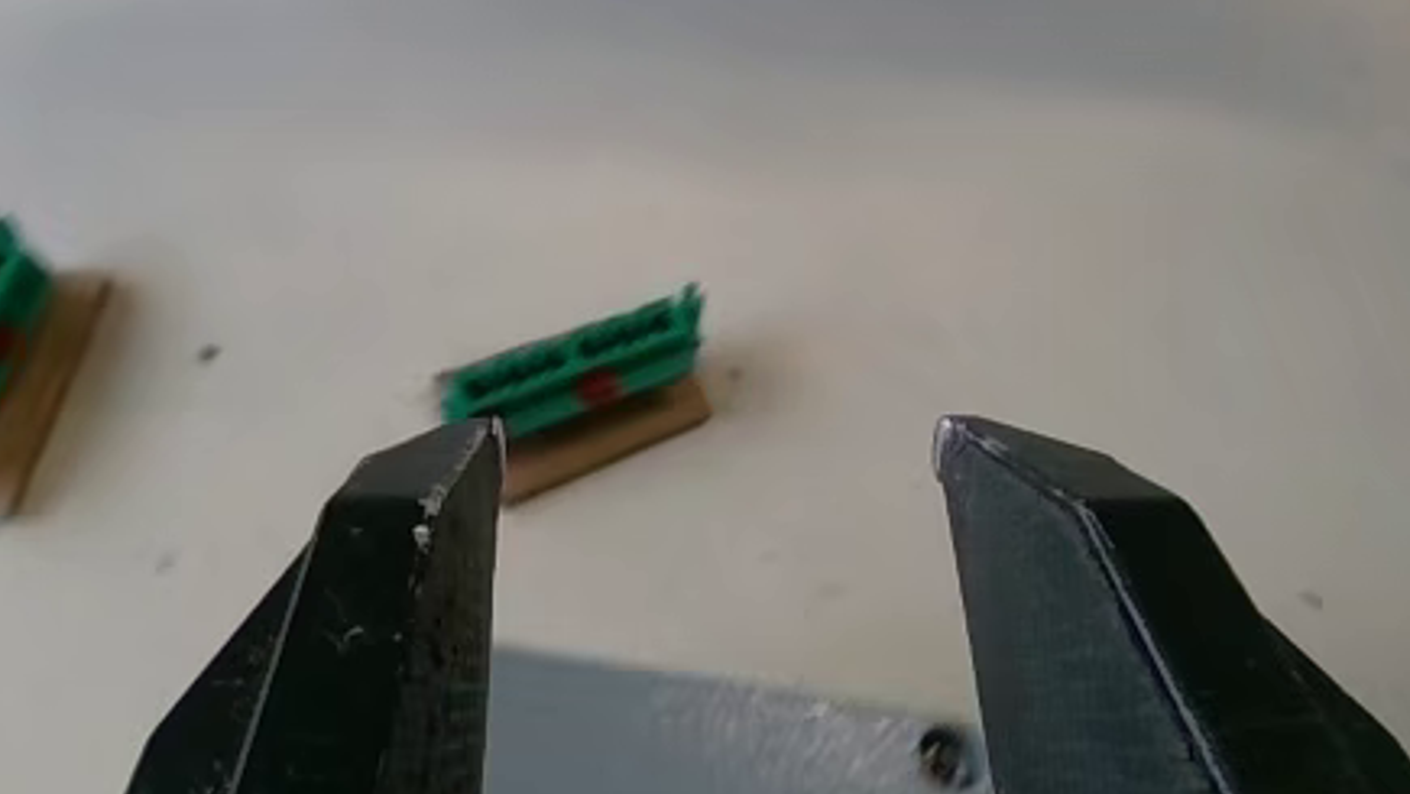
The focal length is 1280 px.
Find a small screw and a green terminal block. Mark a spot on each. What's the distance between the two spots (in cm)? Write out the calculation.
Small screw: at (944, 756), depth ≈ 14.3 cm
Green terminal block: at (542, 384), depth ≈ 21.5 cm
Offset across the image ≈ 6.3 cm
Depth offset = 21.5 - 14.3 = 7.2 cm
Straight-line distance = √(offset across the image² + depth offset²) = √(6.3² + 7.2²) = 9.6 cm
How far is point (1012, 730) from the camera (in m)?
0.09
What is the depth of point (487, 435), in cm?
9.1
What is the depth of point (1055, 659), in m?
0.08
